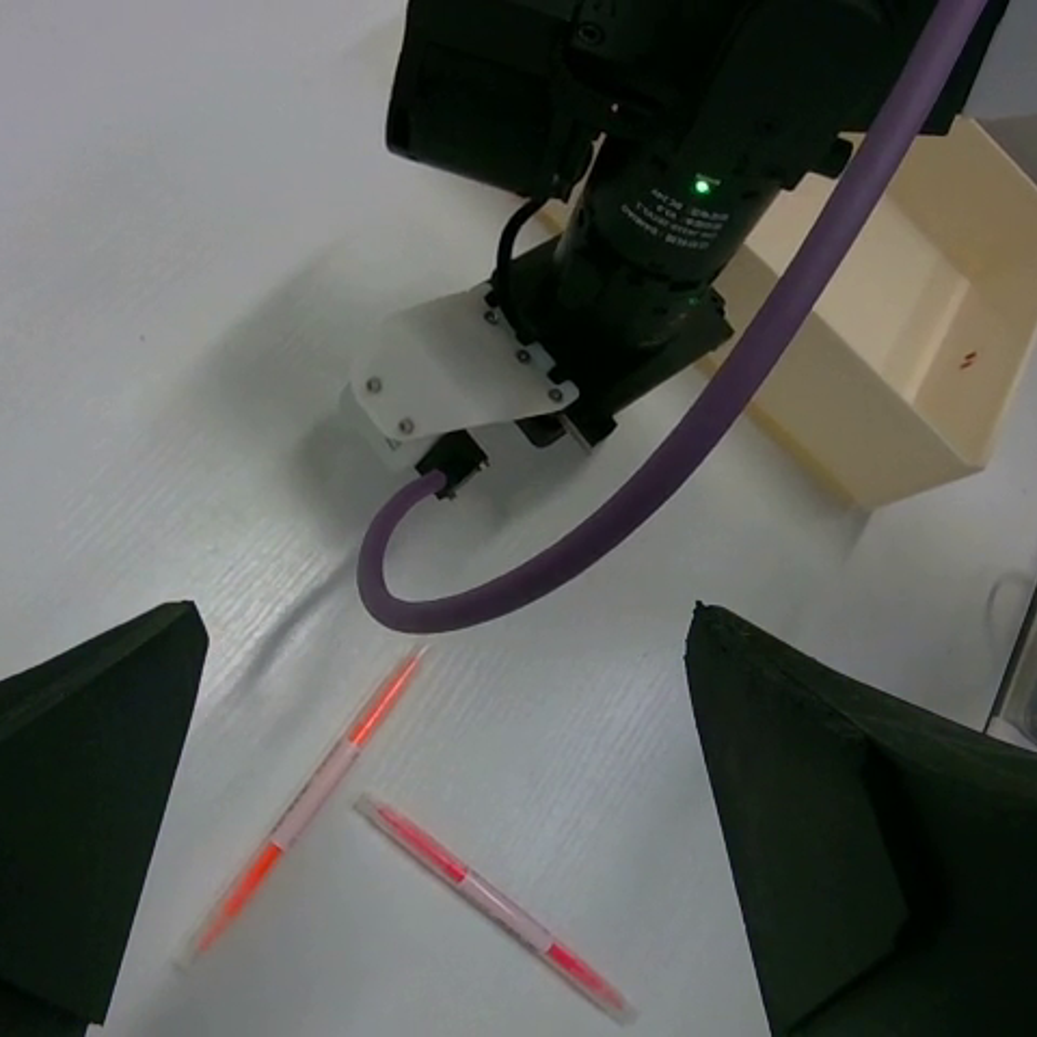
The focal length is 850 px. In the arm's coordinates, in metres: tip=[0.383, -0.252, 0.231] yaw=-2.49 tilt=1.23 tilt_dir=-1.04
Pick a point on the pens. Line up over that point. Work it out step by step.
Pens: pixel (305, 811)
Going straight down, the gripper lands at: (290, 733)
Error right in the picture ≈ 0.007 m
Error up in the picture ≈ -0.030 m
Picture right, in the arm's axes = (cos(yaw), sin(yaw)) = (cos(-2.49), sin(-2.49)) = (-0.795, -0.606)
Picture up, in the arm's axes = (-sin(yaw), cos(yaw)) = (0.606, -0.795)
Move = error right * picture right + error up * picture up = 0.007 * (-0.795, -0.606) + (-0.030) * (0.606, -0.795) = (-0.024, 0.020) m
New position = tip + move = (0.383, -0.252) + (-0.024, 0.020) = (0.359, -0.232) m
Distance to move = sqrt((-0.024)^2 + 0.020^2) = 0.031 m
Lined up to begin with (within 0.02 m)? 0.031 >= 0.02, so no
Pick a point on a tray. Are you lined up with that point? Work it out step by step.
Tray: pixel (899, 413)
Going straight down, the gripper lands at: (290, 733)
Error right in the picture ≈ 0.270 m
Error up in the picture ≈ 0.148 m
Picture right, in the arm's axes = (cos(yaw), sin(yaw)) = (cos(-2.49), sin(-2.49)) = (-0.795, -0.606)
Picture up, in the arm's axes = (-sin(yaw), cos(yaw)) = (0.606, -0.795)
Move = error right * picture right + error up * picture up = 0.270 * (-0.795, -0.606) + 0.148 * (0.606, -0.795) = (-0.125, -0.281) m
New position = tip + move = (0.383, -0.252) + (-0.125, -0.281) = (0.258, -0.533) m
Distance to move = sqrt((-0.125)^2 + (-0.281)^2) = 0.308 m
Lined up (within 0.02 m)? 0.308 >= 0.02, so no
